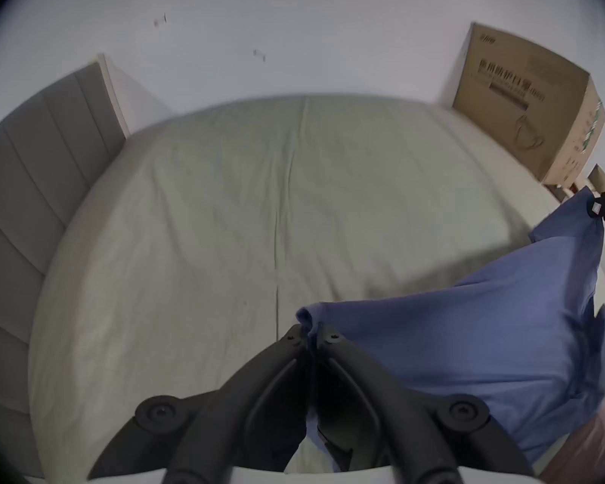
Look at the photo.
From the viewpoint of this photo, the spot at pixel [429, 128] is 21.2 in away.
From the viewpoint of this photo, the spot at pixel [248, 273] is 10.4 in away.
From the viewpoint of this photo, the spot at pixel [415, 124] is 21.5 in away.
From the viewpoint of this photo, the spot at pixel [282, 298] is 9.6 in away.
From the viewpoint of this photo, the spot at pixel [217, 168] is 15.7 in away.
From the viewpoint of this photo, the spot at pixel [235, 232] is 11.8 in away.
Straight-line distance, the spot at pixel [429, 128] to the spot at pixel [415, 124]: 1.9 in.
